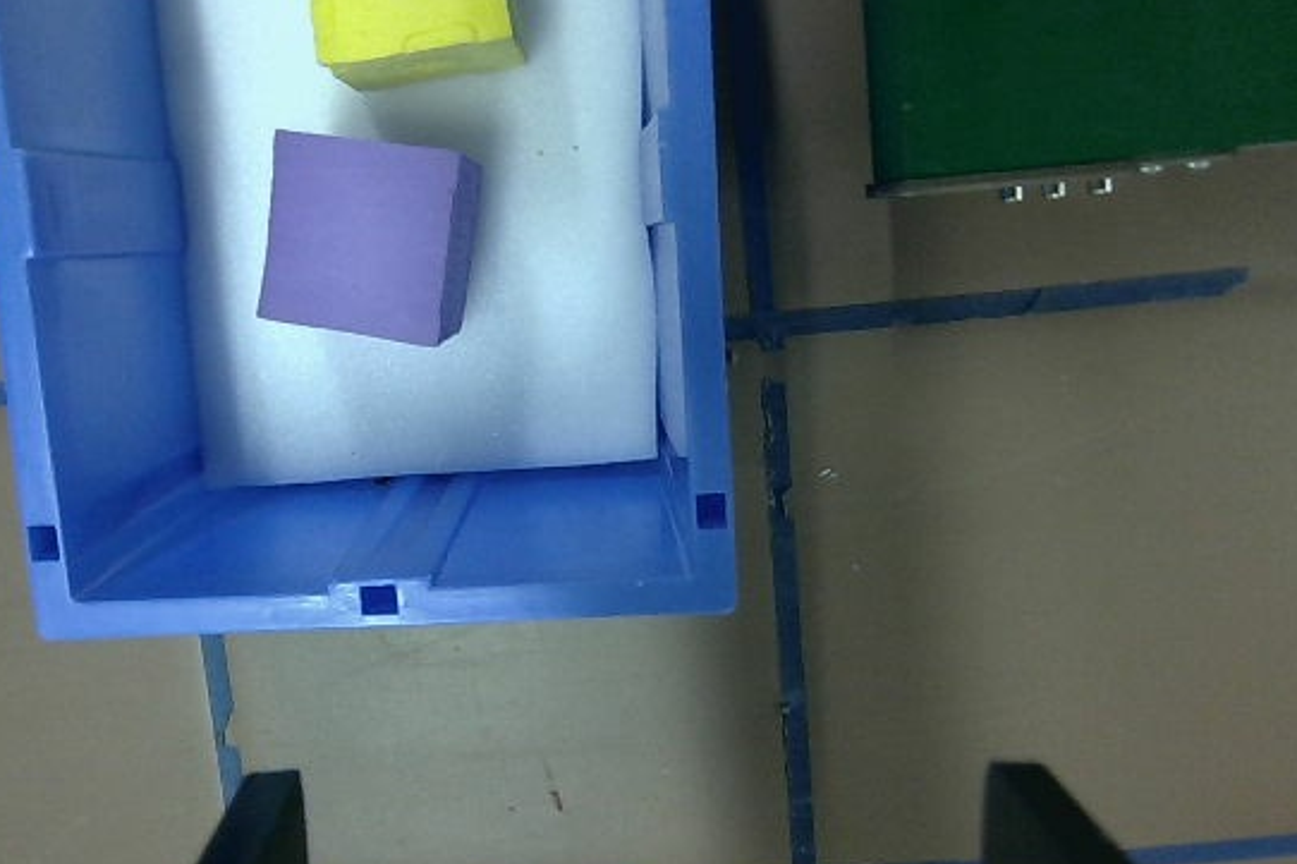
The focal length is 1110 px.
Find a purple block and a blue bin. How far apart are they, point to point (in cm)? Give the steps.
Purple block: at (369, 238), depth: about 34.5 cm
Blue bin: at (137, 549), depth: about 36.1 cm
Offset across the image: about 12.6 cm
Depth offset = 36.1 - 34.5 = 1.6 cm
Distance = sqrt(offset across the image^2 + depth offset^2) = sqrt(12.6^2 + 1.6^2) = 12.7 cm
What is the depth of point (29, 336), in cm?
31.2
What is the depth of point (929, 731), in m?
0.461
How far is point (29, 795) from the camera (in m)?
0.489
